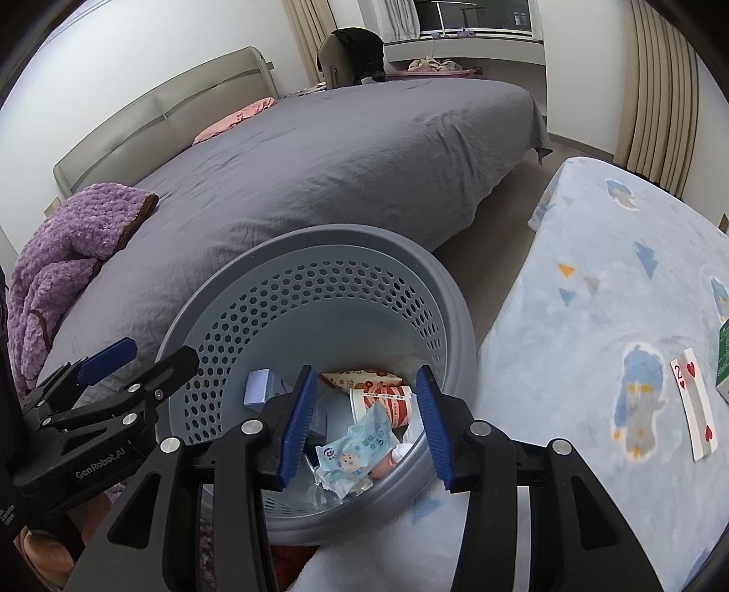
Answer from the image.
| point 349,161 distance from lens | 38 centimeters |
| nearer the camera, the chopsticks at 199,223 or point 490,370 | Not visible |
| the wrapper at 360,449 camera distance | 29 centimeters |
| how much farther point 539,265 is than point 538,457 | 13 centimeters |
